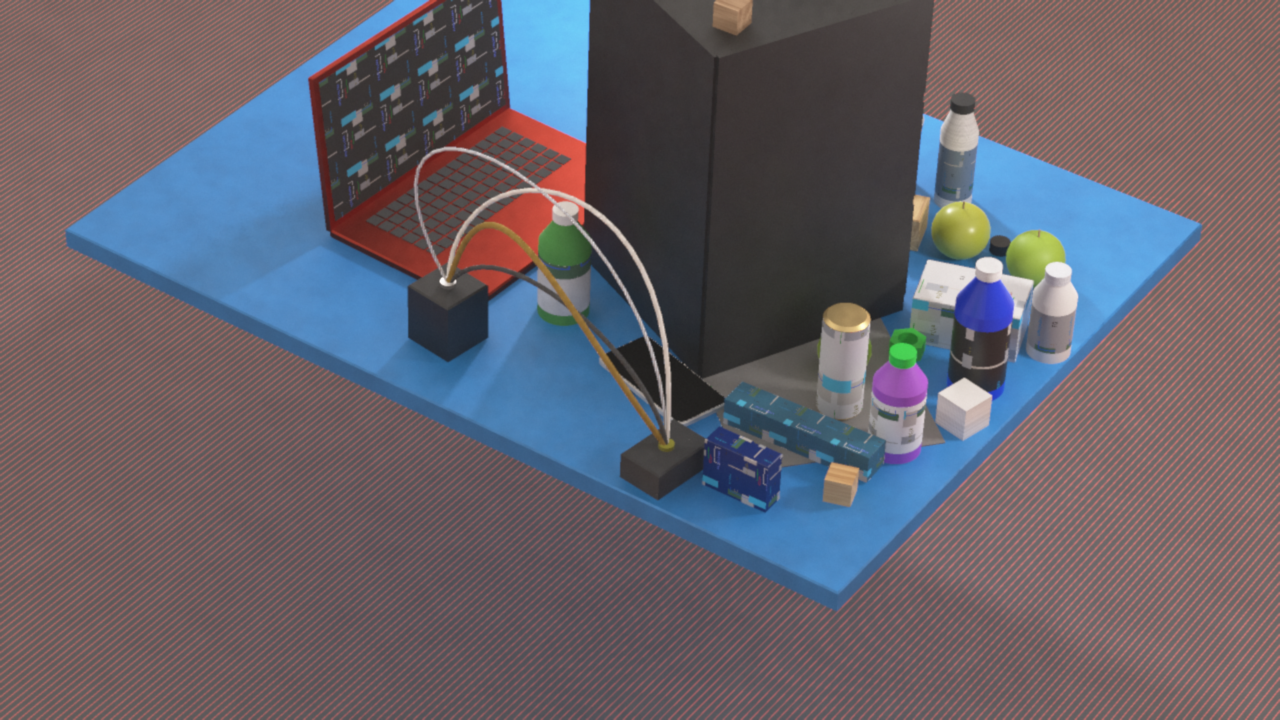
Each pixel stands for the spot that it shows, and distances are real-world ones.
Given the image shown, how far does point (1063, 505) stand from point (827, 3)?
49.12 inches

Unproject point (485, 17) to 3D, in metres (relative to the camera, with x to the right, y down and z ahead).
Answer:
(-0.192, -0.425, 4.362)

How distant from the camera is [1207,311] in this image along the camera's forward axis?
5.27 m

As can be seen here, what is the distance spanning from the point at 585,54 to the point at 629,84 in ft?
2.00

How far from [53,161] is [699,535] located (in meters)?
1.96

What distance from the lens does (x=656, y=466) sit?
3876 mm

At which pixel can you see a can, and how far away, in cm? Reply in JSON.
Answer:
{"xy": [843, 361], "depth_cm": 394.8}

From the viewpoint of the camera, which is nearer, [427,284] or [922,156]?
[427,284]

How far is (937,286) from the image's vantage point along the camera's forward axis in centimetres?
410.6

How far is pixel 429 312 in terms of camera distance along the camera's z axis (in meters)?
4.05

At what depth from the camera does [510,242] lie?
13.902 feet

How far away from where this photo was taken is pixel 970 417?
397.2cm

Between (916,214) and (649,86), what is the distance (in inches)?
18.29

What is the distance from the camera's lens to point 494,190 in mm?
4320

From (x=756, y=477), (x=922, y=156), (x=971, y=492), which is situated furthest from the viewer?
(x=971, y=492)

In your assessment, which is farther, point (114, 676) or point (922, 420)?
point (114, 676)

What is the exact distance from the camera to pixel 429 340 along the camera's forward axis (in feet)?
13.36

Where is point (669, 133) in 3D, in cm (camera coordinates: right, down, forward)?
(3.3, -25.4, 393.5)

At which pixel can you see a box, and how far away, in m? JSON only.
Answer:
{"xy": [742, 469], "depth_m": 3.860}
